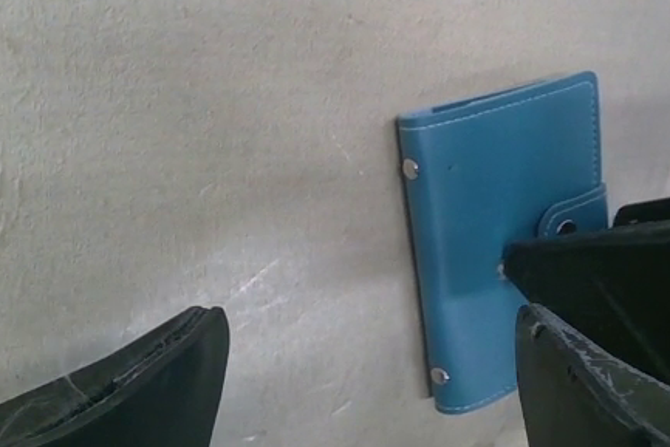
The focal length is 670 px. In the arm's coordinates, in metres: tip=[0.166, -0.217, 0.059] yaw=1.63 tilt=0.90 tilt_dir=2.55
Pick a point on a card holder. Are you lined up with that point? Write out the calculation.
Card holder: at (500, 149)
Where the gripper would land if lowered straight down: (265, 274)
Offset right in the image ≈ 0.075 m
Offset up in the image ≈ 0.033 m
Image right, in the arm's axes = (cos(yaw), sin(yaw)) = (cos(1.63), sin(1.63)) = (-0.059, 0.998)
Image up, in the arm's axes = (-sin(yaw), cos(yaw)) = (-0.998, -0.059)
Move = offset right × image right + offset up × image up = 0.075 × (-0.059, 0.998) + 0.033 × (-0.998, -0.059) = (-0.037, 0.073) m
Target = tip + move = (0.166, -0.217) + (-0.037, 0.073) = (0.129, -0.144) m
Length of the move = √((-0.037)² + 0.073²) = 0.082 m
Lined up (within 0.02 m)? 0.082 ≥ 0.02, so no
